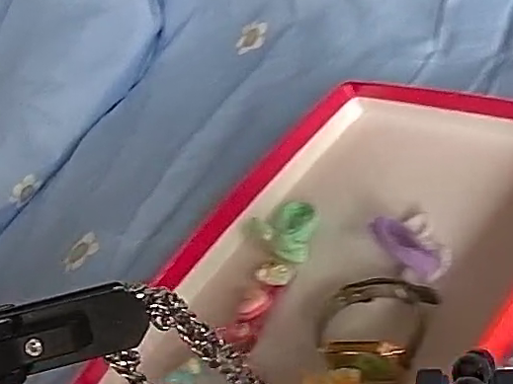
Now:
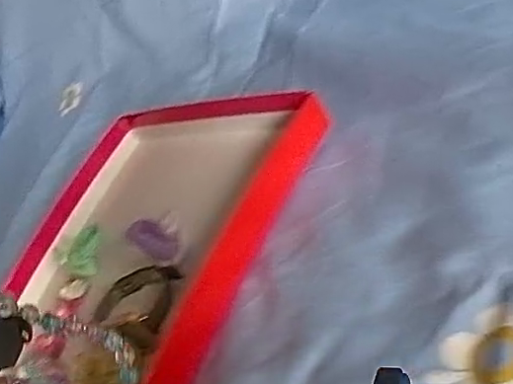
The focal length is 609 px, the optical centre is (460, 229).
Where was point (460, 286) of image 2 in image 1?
out of view
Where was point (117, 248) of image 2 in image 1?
[335, 238]
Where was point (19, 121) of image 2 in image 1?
[182, 48]
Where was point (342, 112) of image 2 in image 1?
out of view
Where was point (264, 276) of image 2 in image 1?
out of view
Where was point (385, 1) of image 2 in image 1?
out of view
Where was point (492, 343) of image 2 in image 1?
out of view
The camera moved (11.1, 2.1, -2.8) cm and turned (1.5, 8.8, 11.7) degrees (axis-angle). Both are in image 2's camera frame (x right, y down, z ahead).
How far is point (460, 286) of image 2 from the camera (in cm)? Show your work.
Match in image 1: out of view, so can't triangulate
Estimated depth ≈ 25.1 cm
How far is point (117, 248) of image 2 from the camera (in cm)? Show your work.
Match in image 1: (335, 238)
Lens distortion: too large to triangulate
Estimated depth ≈ 36.9 cm
